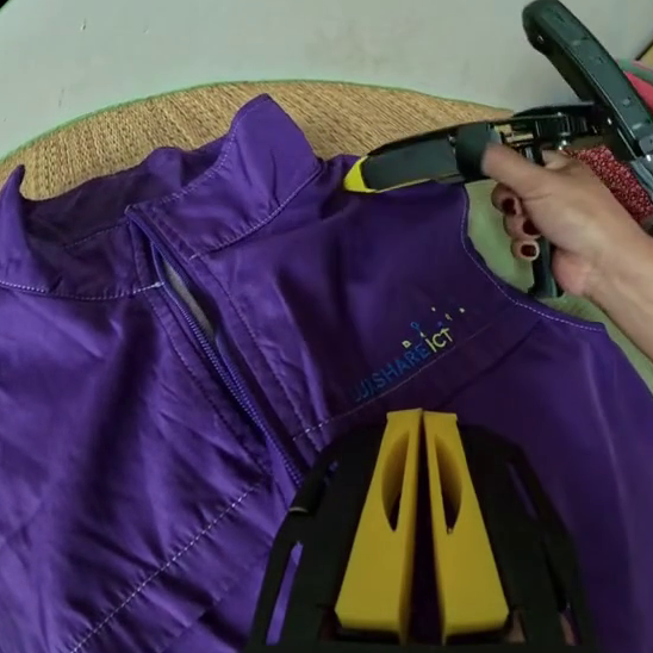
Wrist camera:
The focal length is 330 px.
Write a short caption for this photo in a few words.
Handheld grippers over a purple garment

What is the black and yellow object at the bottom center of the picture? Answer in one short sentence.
It is a gripper with two yellow jaws.

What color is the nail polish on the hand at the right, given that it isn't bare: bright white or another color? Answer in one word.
Red

How far off is the spot at pixel (x=186, y=509) from whoever took this picture?
151 millimeters

Say the depth of the purple vest at (x=203, y=381).
190 millimeters

The spot at pixel (x=169, y=334) vs the spot at pixel (x=346, y=559): is the first one farther from the camera?
yes

What distance is the spot at pixel (x=211, y=283) from the camera at?
224 millimeters

